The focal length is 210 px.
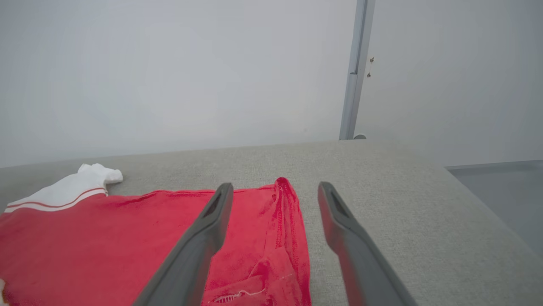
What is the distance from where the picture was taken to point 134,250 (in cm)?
23.7

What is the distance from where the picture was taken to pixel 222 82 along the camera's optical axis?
21.00 inches

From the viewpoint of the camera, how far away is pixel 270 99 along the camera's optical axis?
22.25 inches

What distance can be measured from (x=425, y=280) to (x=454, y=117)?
2.387 ft

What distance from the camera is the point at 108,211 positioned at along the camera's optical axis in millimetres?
289

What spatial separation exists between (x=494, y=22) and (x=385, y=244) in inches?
29.18

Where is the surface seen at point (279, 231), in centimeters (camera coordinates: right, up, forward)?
(1.1, -9.3, 24.3)

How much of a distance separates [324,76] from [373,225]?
409 mm

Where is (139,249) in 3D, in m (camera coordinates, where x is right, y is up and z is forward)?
(-0.151, -0.113, 0.237)

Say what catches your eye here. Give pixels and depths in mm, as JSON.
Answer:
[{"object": "metal post", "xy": [354, 72], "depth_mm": 553}]

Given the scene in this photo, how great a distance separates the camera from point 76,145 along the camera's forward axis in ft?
1.95

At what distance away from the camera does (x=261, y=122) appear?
598 mm

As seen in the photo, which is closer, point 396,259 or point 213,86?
point 396,259

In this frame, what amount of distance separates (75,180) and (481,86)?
1.07 metres

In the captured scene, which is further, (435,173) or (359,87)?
(359,87)

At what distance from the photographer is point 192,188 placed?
0.32 m

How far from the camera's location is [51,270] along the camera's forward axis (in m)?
0.22

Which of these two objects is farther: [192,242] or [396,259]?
[396,259]
